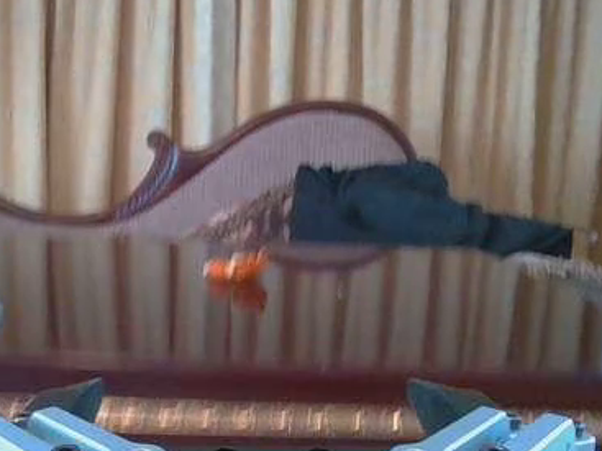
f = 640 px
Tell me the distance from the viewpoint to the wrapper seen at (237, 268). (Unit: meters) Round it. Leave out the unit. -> 0.6
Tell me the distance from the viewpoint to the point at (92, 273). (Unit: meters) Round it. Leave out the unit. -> 0.6
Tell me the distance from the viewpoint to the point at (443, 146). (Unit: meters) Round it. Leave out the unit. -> 2.5
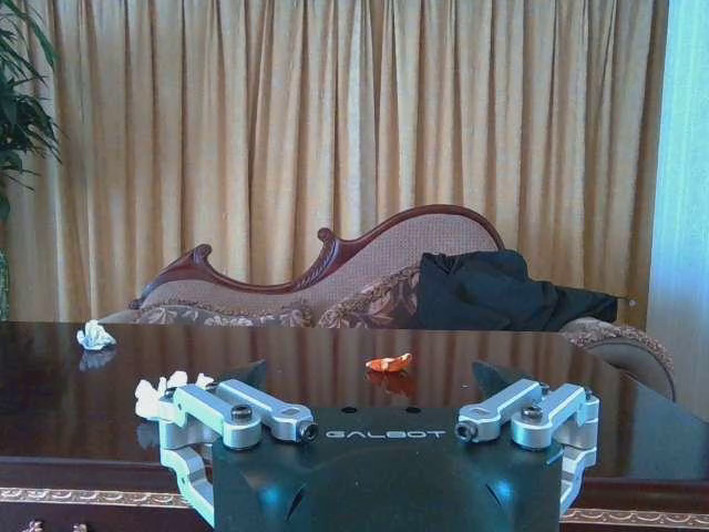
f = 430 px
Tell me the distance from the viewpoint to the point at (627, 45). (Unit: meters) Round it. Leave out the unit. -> 2.3
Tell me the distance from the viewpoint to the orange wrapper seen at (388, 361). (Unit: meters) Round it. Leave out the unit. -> 0.5
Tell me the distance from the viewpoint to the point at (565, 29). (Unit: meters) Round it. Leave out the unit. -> 2.3
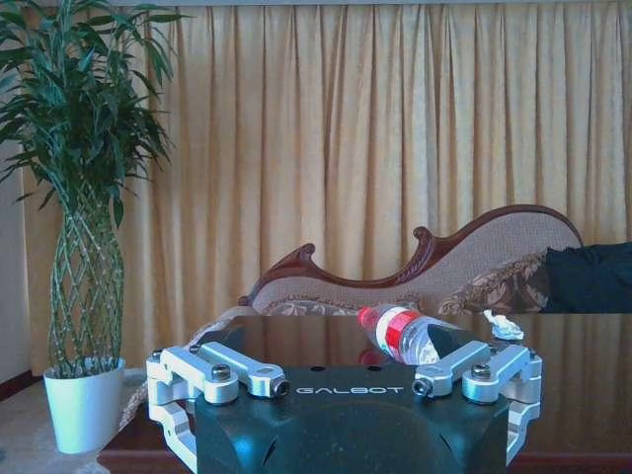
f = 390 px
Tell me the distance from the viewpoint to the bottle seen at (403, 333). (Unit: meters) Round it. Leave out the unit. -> 0.5
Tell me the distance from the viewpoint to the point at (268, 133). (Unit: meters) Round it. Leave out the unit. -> 2.4
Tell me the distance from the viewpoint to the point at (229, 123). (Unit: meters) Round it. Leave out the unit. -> 2.4
